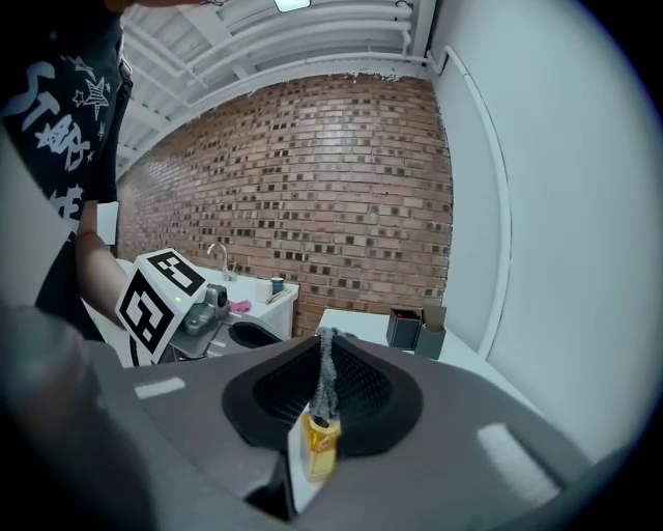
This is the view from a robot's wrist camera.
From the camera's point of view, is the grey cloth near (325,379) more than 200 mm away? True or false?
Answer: false
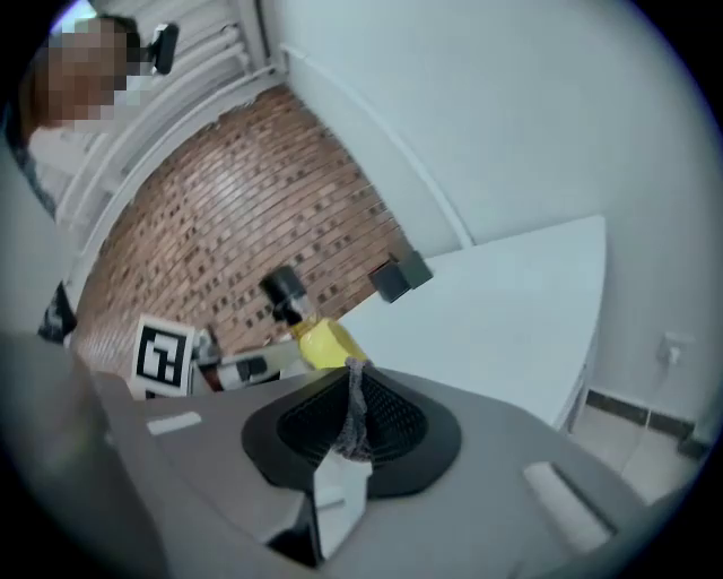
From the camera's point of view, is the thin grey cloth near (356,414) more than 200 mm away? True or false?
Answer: false
